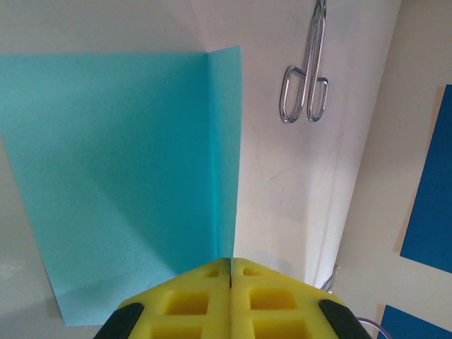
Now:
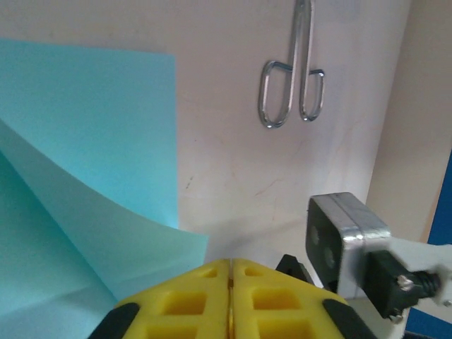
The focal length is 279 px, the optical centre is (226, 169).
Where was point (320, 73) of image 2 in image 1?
[325, 81]
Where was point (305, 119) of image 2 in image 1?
[310, 119]
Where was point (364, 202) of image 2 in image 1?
[348, 206]
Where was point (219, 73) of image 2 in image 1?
[257, 72]
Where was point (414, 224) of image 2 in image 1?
[391, 228]
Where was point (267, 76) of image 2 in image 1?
[288, 79]
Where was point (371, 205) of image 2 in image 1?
[353, 209]
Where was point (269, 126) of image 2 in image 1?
[286, 120]
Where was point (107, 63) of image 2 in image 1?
[192, 54]
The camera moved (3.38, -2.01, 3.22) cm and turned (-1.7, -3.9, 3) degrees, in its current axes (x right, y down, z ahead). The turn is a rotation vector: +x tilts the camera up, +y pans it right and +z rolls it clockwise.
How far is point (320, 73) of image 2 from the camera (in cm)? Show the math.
Match in image 1: (325, 81)
Lens distortion: small
Without the rotation = (325, 81) rotated by (1.7, 3.9, -3) degrees = (343, 64)
Shift in x = 343 - 320 = 23 px
Pixels from centre = 343 - 226 = 117 px
Depth = (focal length * move right - pixels from centre * move ahead) / shift = (279 * 3.38 - 117 * 3.22) / 23 = (943.02 - 376.74) / 23 = 566.28 / 23 = 24.6 cm
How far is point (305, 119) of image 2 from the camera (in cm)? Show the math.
Match in image 1: (310, 119)
Lens distortion: small
Without the rotation = (310, 119) rotated by (1.7, 3.9, -3) degrees = (329, 104)
Shift in x = 329 - 305 = 24 px
Pixels from centre = 329 - 226 = 103 px
Depth = (focal length * move right - pixels from centre * move ahead) / shift = (279 * 3.38 - 103 * 3.22) / 24 = (943.02 - 331.66) / 24 = 611.36 / 24 = 25.5 cm
